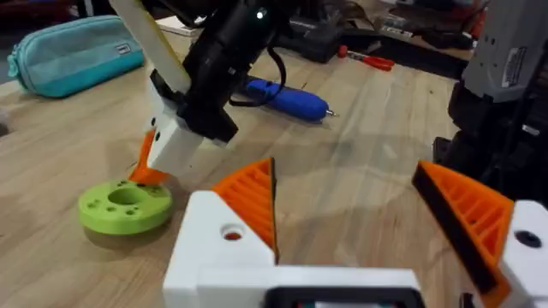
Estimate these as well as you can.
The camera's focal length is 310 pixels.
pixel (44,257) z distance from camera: 30cm
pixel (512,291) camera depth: 12cm
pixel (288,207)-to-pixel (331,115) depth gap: 19cm
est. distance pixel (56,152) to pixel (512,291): 48cm
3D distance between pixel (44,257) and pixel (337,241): 30cm
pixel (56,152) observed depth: 41cm
